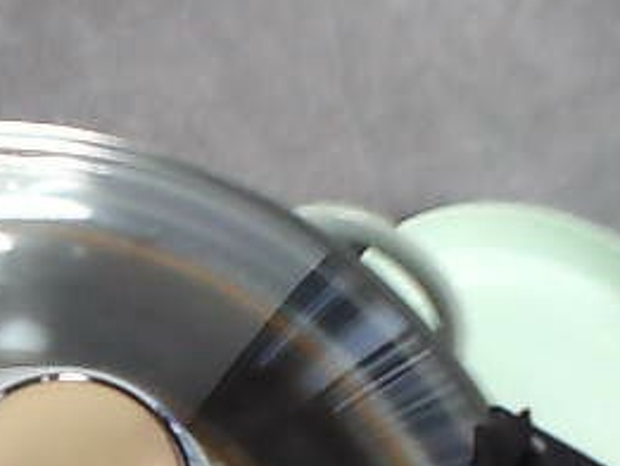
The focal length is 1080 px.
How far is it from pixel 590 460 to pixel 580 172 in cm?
45.0

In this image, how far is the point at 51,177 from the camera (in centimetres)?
28.8

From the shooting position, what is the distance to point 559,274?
50.1 centimetres

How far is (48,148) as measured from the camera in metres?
0.29

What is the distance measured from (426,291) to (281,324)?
51 millimetres

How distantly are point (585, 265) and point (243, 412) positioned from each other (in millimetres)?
243

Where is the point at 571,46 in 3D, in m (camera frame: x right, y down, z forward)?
(0.141, -0.102, 0.610)

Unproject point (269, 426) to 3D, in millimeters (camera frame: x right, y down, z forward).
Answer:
(-12, 55, 307)

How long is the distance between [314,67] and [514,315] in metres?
0.16

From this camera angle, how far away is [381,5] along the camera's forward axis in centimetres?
58.0

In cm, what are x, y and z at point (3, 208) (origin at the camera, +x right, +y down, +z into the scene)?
(-8.2, -0.7, 28.1)

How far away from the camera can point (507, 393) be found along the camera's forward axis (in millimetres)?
455

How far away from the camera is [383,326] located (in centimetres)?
29.6

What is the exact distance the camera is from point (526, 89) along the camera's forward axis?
577 millimetres

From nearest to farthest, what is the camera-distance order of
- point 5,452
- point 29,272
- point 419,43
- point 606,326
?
1. point 5,452
2. point 29,272
3. point 606,326
4. point 419,43

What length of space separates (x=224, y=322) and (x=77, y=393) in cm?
11.4

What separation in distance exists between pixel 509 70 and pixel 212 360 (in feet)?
1.08

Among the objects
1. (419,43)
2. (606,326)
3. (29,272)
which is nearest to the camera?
(29,272)

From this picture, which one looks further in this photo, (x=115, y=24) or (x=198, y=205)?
(x=115, y=24)

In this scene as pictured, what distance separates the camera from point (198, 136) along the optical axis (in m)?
0.49

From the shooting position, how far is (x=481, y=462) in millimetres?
137

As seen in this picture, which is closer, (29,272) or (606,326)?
(29,272)

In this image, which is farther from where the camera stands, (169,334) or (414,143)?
(414,143)
